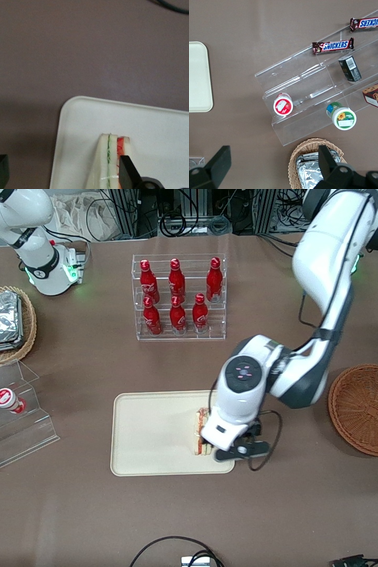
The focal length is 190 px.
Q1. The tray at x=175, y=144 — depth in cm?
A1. Roughly 32.4 cm.

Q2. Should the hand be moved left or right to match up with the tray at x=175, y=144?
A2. Right, as far as I can tell.

